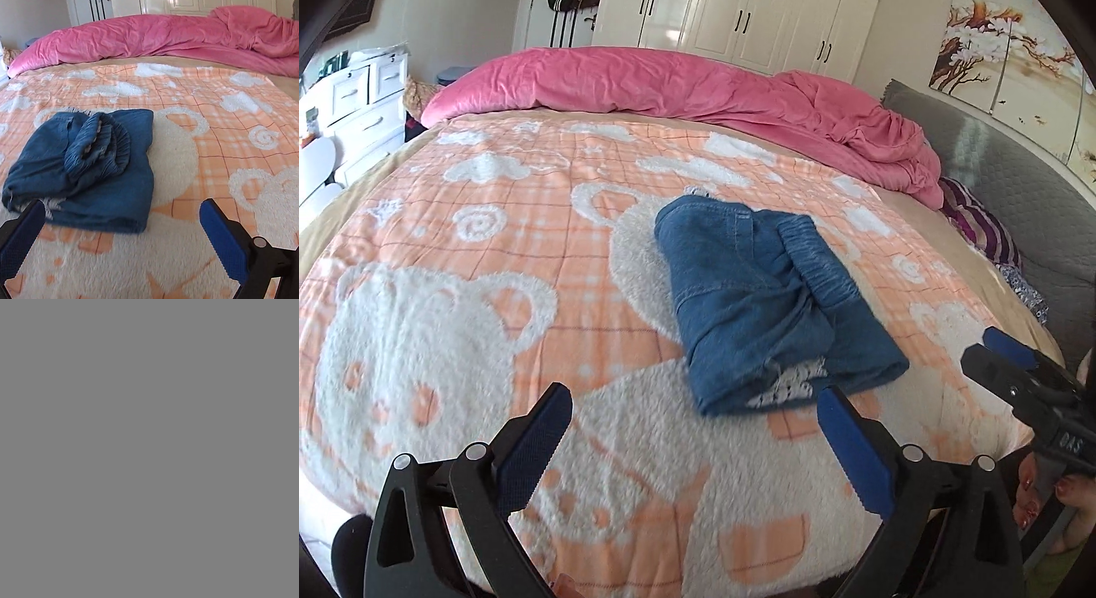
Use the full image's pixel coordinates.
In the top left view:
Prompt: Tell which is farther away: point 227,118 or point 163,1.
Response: point 163,1

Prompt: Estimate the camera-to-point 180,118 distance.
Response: 365 mm

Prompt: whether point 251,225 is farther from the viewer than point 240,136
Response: no

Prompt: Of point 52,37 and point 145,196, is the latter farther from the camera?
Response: no

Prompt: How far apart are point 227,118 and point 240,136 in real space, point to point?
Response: 60 mm

